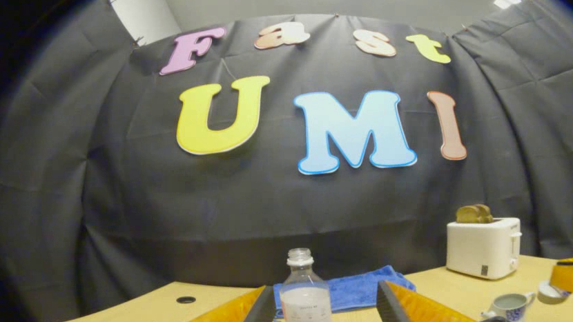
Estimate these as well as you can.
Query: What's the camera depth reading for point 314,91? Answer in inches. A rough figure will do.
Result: 29 inches
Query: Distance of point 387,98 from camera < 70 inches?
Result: yep
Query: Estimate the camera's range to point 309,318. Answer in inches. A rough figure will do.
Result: 8 inches
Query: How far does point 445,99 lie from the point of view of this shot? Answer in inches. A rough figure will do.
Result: 29 inches
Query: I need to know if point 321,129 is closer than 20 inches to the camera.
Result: nope
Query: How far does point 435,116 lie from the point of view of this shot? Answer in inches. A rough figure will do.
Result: 28 inches
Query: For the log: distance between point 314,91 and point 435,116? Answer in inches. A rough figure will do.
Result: 19 inches
